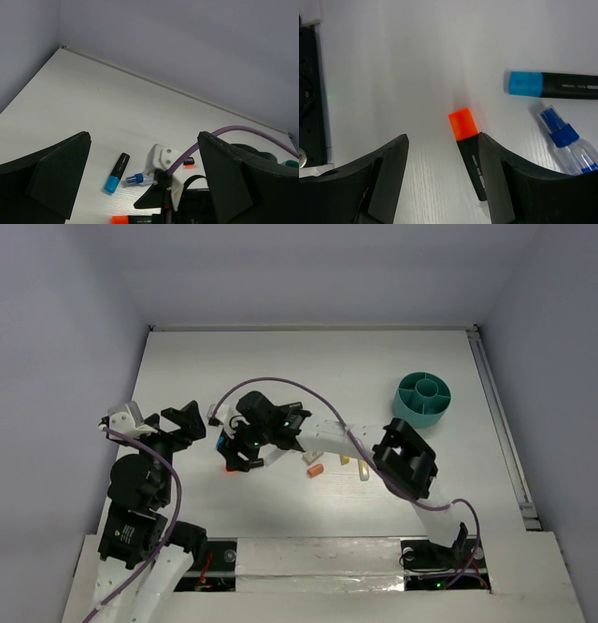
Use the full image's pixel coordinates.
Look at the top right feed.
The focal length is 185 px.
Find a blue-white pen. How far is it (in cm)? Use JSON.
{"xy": [569, 142], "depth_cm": 17.4}
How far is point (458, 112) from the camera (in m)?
0.21
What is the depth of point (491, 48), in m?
0.22
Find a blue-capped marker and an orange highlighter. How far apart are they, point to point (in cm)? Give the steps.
Blue-capped marker: at (553, 85), depth ≈ 18.7 cm
Orange highlighter: at (468, 149), depth ≈ 20.4 cm
Difference in the image plane ≈ 11.0 cm
Depth difference = 20.4 - 18.7 = 1.7 cm
Total distance = √(difference in the image plane² + depth difference²) = √(11.0² + 1.7²) = 11.1 cm
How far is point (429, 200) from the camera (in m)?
0.22
